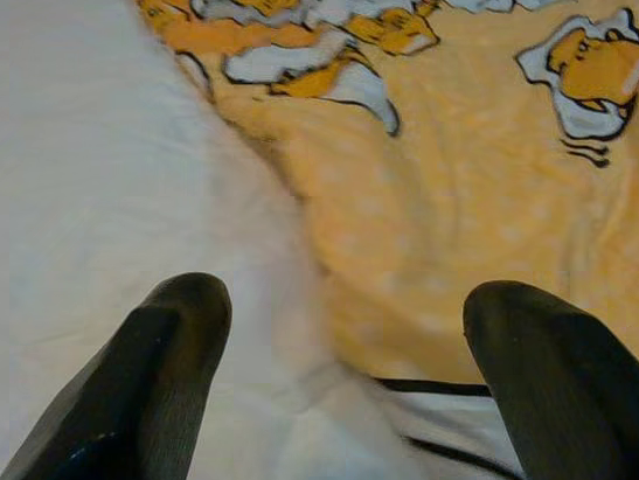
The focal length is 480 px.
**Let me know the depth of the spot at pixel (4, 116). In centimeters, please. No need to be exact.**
42

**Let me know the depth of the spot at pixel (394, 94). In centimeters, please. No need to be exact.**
41

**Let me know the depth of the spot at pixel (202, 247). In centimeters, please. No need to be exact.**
30

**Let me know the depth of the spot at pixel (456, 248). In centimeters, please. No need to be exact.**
27

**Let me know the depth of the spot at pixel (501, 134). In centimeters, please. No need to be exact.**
37

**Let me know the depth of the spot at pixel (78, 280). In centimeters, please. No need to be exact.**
28

